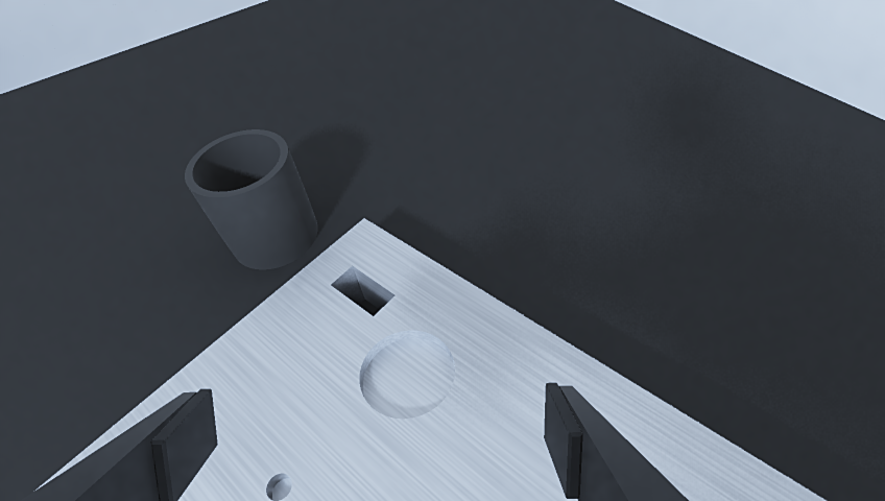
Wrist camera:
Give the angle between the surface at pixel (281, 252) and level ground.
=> 88°
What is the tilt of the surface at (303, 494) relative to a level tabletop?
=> 0°
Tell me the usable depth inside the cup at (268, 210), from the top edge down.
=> 4.4 cm
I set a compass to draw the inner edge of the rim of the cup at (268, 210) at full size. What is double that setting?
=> 3.9 cm
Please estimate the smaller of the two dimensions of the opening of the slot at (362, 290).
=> 1.2 cm
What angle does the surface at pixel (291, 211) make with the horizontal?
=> 89°
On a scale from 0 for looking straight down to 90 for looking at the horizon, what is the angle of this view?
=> 41°
